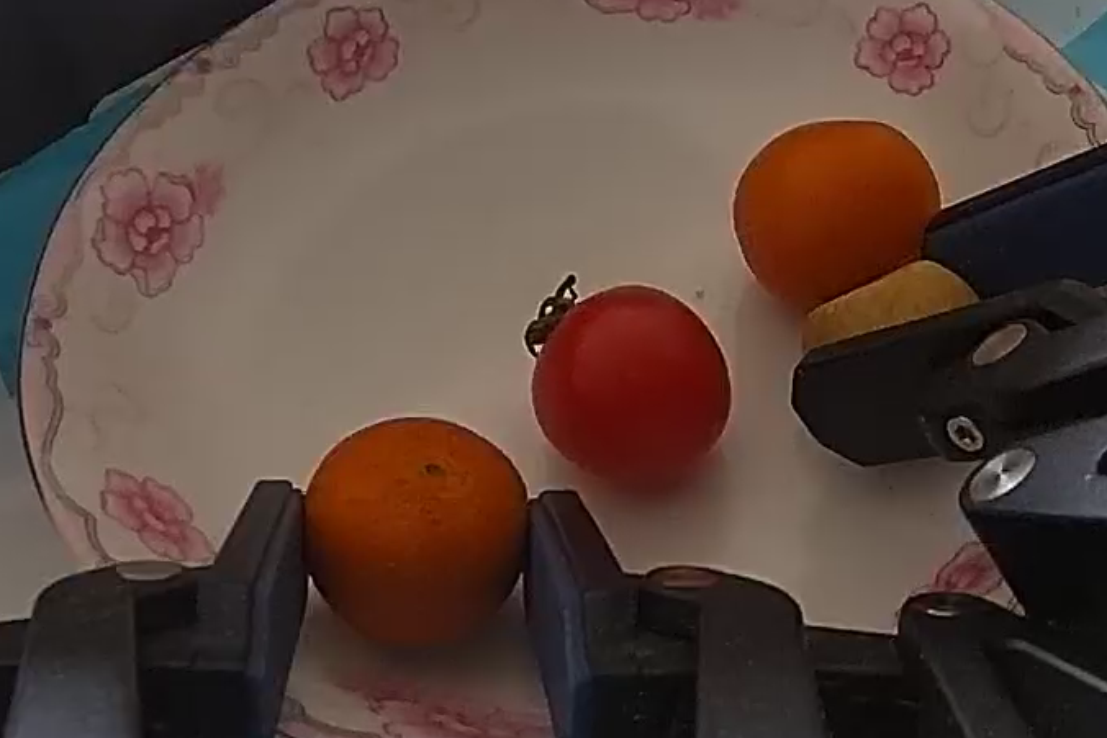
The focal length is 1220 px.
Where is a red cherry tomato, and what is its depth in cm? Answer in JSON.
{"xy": [628, 377], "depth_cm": 16.4}
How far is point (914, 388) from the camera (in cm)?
14.1
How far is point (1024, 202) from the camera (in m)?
0.153
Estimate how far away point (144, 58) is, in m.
0.262
